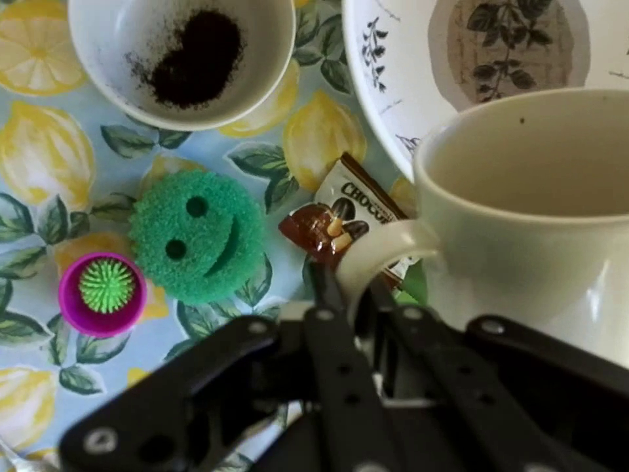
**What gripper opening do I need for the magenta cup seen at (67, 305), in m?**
about 0.059 m

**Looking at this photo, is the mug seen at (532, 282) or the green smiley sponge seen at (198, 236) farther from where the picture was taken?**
the green smiley sponge

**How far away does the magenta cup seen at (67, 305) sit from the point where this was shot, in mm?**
about 334 mm

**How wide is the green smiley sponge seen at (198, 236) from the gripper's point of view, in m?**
about 0.095 m

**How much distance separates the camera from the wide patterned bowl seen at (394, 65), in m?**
about 0.346 m

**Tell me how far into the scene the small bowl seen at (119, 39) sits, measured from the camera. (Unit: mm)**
about 351 mm

